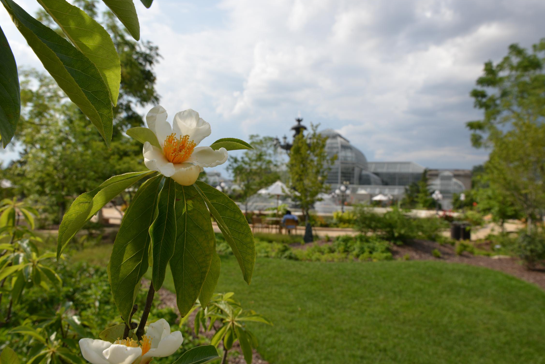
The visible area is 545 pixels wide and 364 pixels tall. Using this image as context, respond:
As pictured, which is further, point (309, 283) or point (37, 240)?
point (309, 283)

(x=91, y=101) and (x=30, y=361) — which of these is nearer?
(x=91, y=101)

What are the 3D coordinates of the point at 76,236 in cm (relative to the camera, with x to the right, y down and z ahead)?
(-569, 160, 969)

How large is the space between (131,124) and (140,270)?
14898 mm

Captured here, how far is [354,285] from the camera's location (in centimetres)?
703

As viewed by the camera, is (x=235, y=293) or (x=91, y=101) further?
(x=235, y=293)

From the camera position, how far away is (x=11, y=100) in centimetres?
43

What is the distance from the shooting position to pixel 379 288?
694cm

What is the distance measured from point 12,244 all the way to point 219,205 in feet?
6.24

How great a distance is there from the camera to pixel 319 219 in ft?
61.7

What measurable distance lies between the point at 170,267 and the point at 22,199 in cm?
2185

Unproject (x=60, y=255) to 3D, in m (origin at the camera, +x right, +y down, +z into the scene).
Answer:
(-0.31, 0.11, 0.49)

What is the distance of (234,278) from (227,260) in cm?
178

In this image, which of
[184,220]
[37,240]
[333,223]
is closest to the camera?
[184,220]

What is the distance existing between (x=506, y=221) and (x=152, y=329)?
21.9 m

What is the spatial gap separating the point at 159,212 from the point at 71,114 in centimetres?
1176

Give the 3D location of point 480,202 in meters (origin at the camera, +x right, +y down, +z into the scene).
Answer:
(10.35, 1.02, 17.11)

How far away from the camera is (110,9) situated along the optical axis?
482 millimetres

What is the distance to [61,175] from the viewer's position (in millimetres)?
9420

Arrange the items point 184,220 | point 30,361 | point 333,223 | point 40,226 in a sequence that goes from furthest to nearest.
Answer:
point 333,223 → point 40,226 → point 30,361 → point 184,220

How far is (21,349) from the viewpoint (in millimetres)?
2262

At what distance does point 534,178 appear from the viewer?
12.1 metres

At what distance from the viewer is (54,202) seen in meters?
9.89
